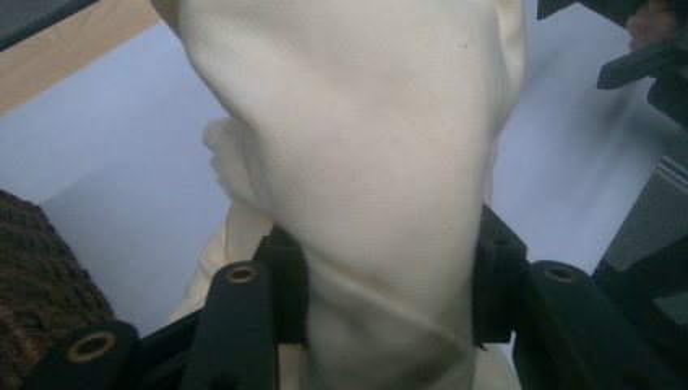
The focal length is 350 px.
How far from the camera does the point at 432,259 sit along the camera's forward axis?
0.071 meters

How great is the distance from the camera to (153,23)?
39.0 centimetres

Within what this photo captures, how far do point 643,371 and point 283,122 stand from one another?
0.068 meters

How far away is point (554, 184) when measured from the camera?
352 mm

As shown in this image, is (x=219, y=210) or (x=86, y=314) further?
(x=219, y=210)

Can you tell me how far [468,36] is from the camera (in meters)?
0.070

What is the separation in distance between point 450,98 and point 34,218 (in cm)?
33.7

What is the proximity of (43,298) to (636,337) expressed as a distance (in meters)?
0.268

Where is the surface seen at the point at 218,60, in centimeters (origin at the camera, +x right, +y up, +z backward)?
(-2.5, 2.6, -6.9)

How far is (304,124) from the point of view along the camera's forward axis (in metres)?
0.069

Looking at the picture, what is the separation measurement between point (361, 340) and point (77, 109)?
0.382 metres

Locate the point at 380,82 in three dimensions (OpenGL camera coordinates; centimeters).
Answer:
(0.7, 2.2, -6.9)

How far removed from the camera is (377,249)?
0.071m

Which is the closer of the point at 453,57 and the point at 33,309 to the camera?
the point at 453,57

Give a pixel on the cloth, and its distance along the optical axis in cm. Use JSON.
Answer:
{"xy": [365, 163], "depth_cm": 7.0}

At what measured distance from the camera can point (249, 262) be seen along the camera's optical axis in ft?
0.247

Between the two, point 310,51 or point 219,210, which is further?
point 219,210

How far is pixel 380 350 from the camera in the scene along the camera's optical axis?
74 millimetres
